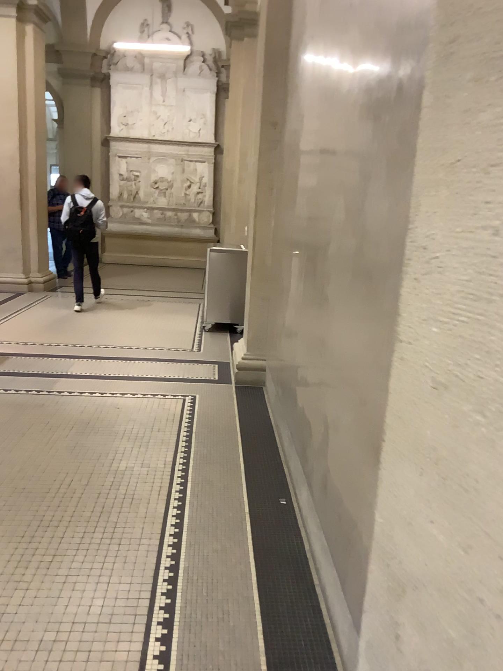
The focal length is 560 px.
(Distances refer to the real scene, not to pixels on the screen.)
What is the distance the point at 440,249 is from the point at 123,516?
232 cm

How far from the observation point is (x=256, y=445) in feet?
11.8

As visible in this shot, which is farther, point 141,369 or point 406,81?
point 141,369

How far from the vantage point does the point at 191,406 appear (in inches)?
165

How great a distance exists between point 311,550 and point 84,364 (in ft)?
9.55

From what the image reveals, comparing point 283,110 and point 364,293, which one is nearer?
point 364,293

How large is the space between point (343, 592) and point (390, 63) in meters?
1.68

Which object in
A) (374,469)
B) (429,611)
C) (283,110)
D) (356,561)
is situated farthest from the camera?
(283,110)

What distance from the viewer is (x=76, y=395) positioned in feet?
14.0

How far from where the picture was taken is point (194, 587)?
2.22m

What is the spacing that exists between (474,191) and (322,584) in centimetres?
194

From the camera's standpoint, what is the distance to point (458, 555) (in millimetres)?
693

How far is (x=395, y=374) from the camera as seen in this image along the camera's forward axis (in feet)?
3.07

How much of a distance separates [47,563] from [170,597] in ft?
1.84

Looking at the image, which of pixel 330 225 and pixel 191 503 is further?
pixel 191 503

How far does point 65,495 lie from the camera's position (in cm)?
284

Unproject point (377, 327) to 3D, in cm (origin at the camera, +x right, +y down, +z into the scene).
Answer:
(37, -2, 165)

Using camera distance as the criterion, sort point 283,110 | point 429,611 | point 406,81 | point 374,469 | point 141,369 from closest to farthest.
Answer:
point 429,611
point 406,81
point 374,469
point 283,110
point 141,369

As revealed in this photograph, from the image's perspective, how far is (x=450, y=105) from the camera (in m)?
0.77

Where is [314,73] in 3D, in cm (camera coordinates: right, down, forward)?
(33, -138, 295)

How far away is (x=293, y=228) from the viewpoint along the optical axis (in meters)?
3.41

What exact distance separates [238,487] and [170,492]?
0.38 metres

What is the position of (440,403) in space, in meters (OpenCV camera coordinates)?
(0.26, 0.10, 0.77)
